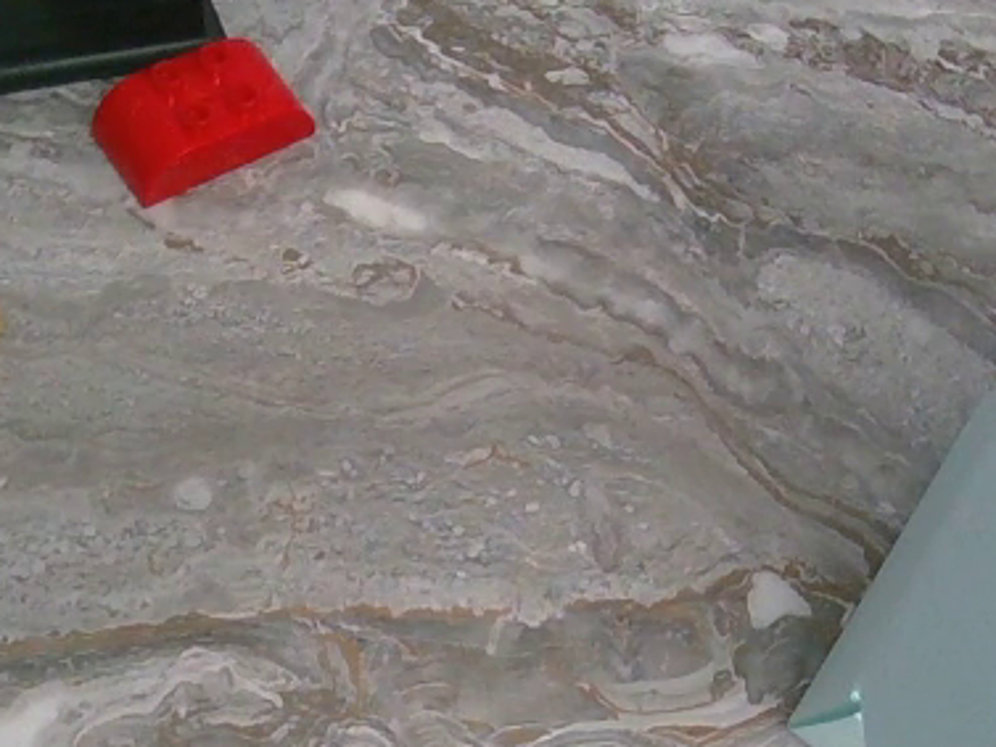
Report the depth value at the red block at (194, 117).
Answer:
12.4 in
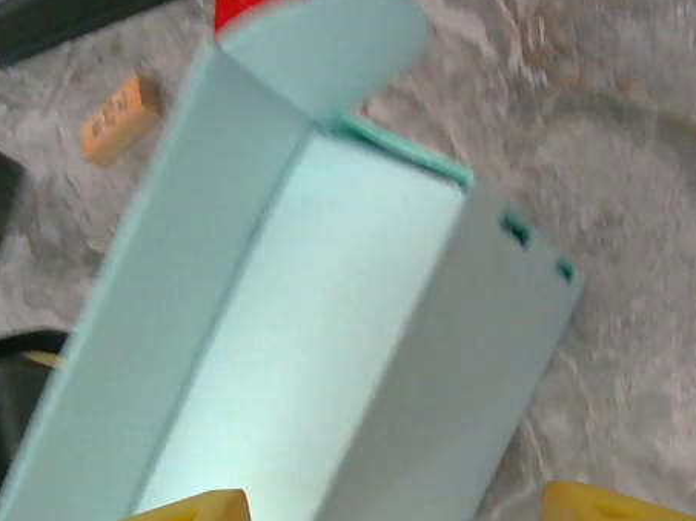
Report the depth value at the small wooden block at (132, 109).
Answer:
14.1 in
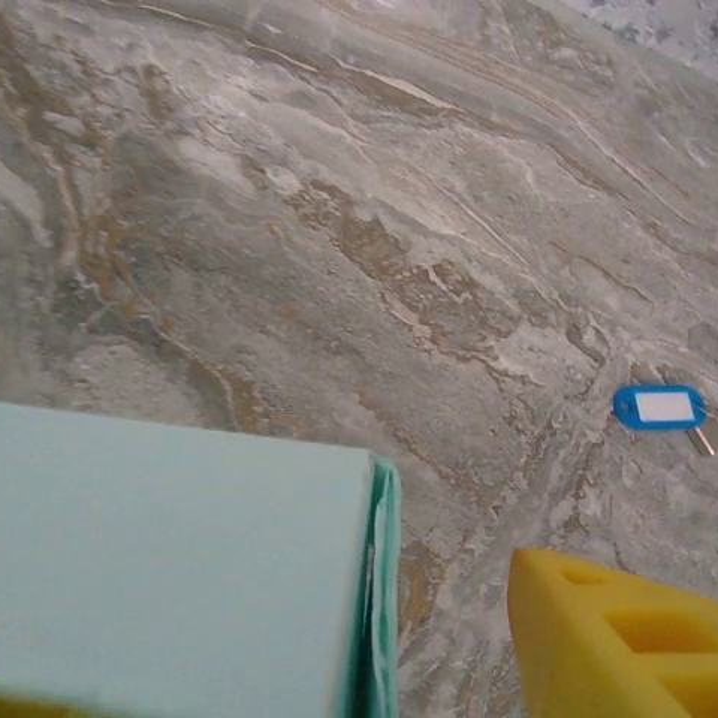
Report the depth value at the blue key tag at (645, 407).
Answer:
11.2 in
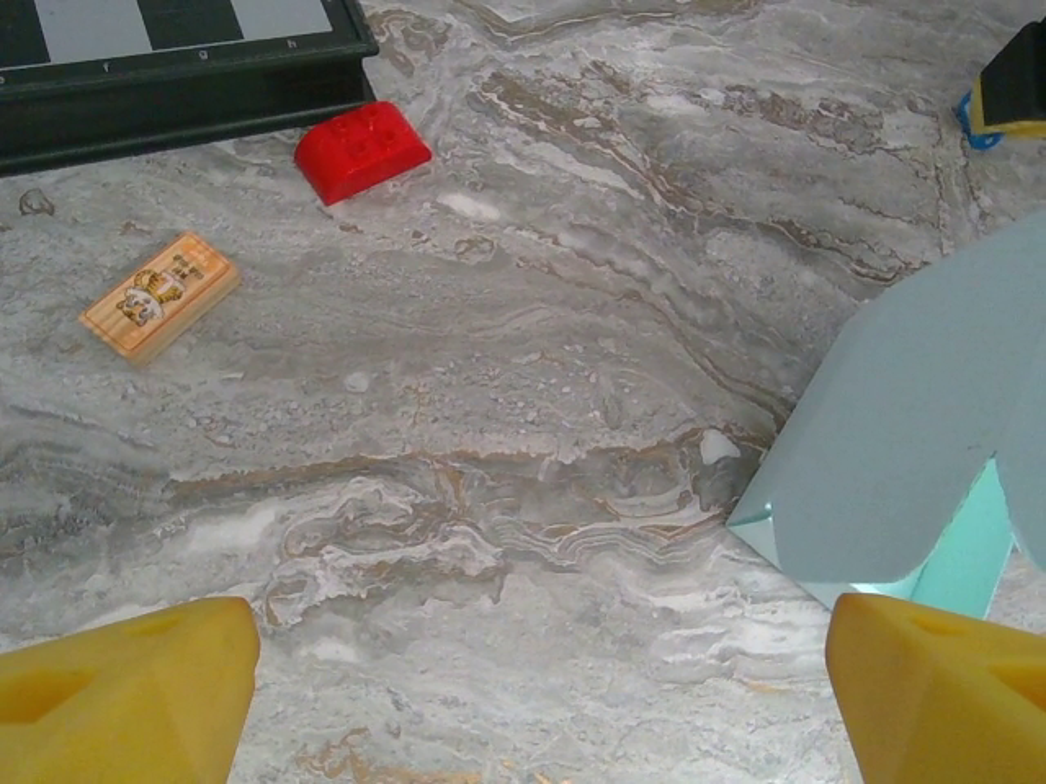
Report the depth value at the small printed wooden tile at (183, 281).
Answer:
11.0 in
